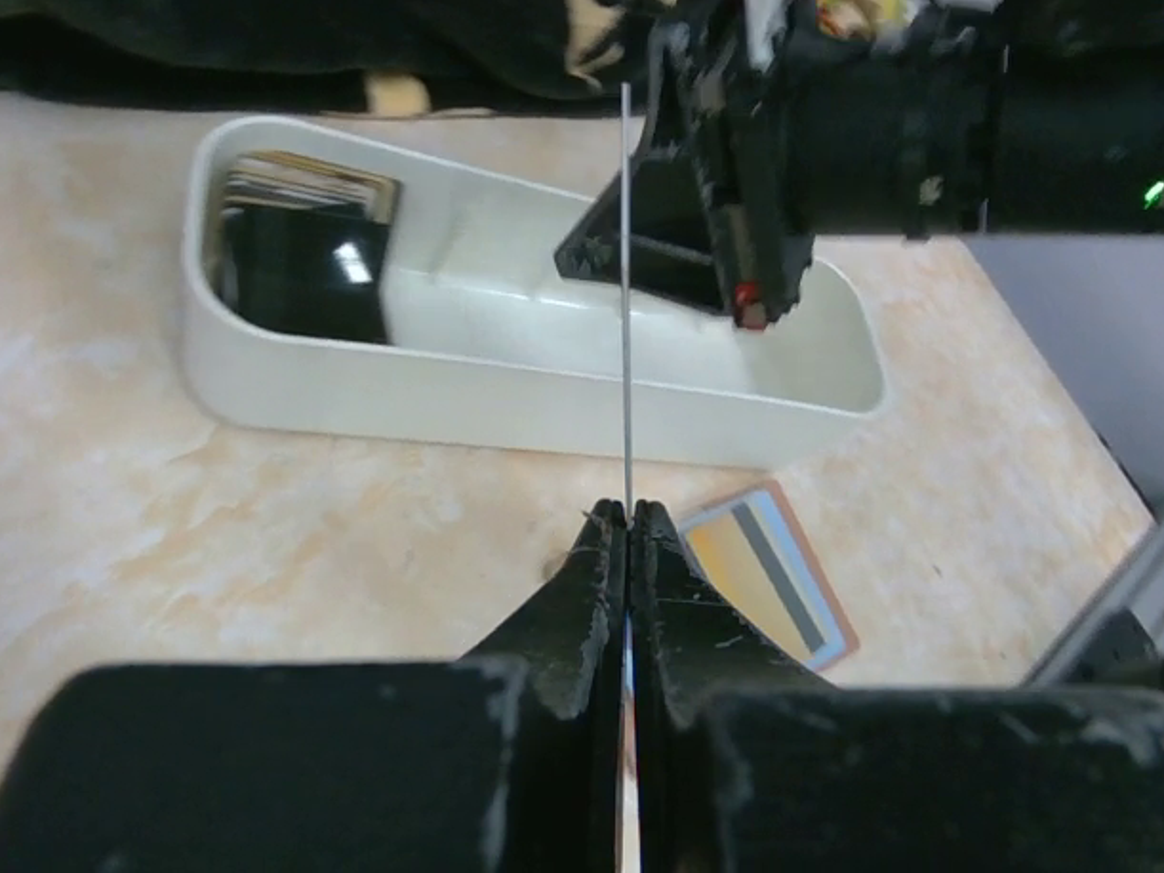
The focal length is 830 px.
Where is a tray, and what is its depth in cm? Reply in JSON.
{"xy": [439, 418], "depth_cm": 35.5}
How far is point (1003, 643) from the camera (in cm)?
51.9
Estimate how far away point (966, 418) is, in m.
0.611
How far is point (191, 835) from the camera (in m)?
0.029
